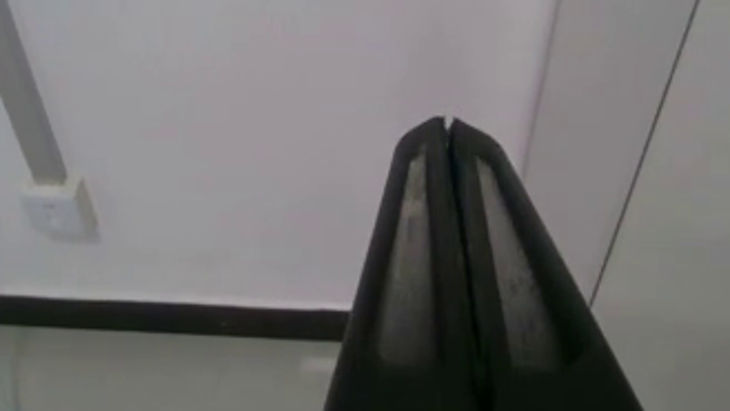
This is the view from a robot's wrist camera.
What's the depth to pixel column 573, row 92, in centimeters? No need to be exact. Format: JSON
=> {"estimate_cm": 58}
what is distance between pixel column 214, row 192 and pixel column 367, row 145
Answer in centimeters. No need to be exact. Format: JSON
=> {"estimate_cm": 19}
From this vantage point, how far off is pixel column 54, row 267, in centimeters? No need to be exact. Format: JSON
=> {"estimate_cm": 92}
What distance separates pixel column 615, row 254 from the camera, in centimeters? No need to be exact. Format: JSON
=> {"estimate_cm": 49}
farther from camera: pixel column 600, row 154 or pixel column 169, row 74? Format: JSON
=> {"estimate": "pixel column 169, row 74"}
